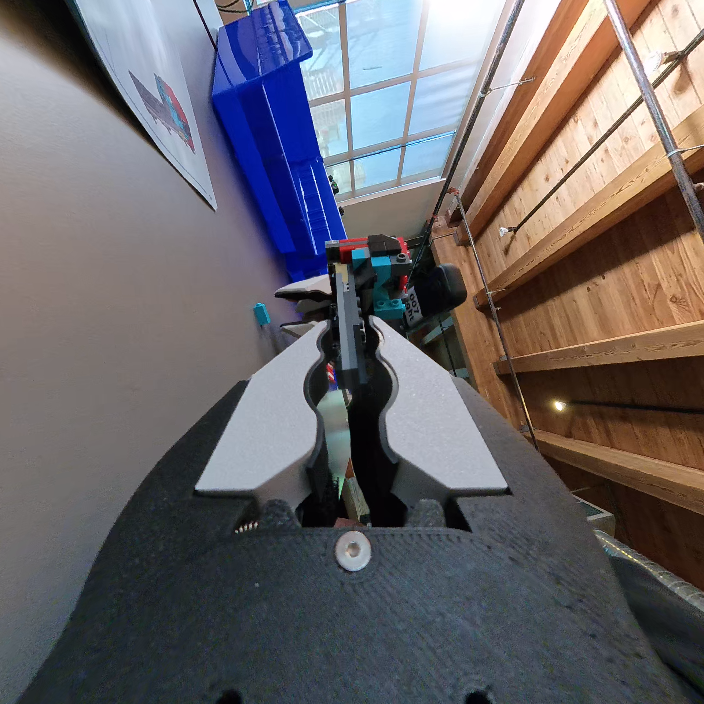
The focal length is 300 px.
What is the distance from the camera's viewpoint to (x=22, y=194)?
0.077 meters

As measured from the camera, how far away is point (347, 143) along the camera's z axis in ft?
11.338

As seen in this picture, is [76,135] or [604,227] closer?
[76,135]

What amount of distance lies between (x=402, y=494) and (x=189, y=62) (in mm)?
357

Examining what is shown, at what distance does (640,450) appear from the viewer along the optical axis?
2.958 metres

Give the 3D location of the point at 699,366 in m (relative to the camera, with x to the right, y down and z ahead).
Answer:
(2.680, 0.109, 2.276)

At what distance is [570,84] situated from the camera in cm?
250.3

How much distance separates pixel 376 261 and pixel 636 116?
11.468ft

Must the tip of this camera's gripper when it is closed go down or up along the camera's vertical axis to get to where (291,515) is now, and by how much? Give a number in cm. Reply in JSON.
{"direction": "down", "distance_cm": 4.9}

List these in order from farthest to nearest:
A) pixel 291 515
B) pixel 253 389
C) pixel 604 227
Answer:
1. pixel 604 227
2. pixel 253 389
3. pixel 291 515

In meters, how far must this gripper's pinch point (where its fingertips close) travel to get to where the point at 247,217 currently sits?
0.223

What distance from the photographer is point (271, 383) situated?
0.305ft

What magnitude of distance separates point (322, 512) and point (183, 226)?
0.235 m

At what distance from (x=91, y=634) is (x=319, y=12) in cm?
339.7

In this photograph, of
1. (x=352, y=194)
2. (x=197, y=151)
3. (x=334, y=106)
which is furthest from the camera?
(x=352, y=194)

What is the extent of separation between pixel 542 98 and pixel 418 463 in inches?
155.84

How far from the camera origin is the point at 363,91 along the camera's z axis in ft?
9.506

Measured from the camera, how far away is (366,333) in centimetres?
13.5

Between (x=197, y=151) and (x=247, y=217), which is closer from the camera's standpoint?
(x=197, y=151)

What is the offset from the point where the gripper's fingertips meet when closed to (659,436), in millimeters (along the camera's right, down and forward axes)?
(2839, 793, 2575)

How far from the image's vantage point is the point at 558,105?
2.705 m

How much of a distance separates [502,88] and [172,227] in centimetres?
432.9

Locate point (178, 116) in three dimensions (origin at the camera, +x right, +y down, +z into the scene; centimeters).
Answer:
(-11.2, -15.2, 19.0)

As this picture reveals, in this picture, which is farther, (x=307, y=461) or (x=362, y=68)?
(x=362, y=68)

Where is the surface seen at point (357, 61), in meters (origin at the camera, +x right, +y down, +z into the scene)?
(0.047, -2.575, 2.618)

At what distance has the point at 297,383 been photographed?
0.093 m

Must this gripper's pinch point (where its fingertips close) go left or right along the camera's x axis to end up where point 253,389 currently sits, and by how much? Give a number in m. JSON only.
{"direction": "left", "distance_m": 0.031}
